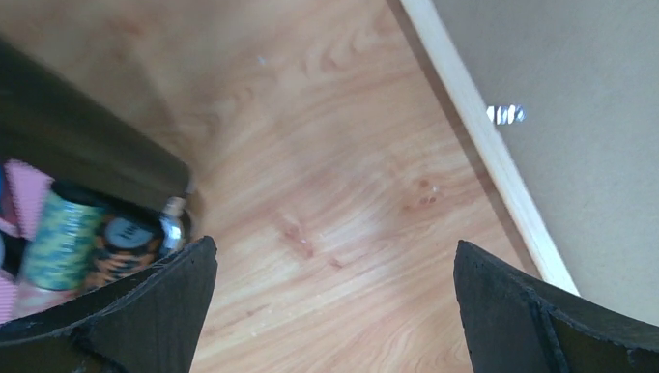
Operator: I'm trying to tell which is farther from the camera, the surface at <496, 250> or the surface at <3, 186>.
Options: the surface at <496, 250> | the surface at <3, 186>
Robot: the surface at <3, 186>
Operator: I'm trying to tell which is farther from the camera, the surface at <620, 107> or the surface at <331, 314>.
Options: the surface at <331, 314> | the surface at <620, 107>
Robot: the surface at <331, 314>
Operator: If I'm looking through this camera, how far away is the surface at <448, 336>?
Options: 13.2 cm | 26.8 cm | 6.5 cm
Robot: 26.8 cm
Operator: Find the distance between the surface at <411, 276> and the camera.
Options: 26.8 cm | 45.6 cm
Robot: 26.8 cm
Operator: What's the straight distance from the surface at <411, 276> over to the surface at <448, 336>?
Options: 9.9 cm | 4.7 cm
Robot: 4.7 cm
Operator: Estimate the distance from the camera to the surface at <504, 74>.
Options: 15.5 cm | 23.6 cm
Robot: 23.6 cm
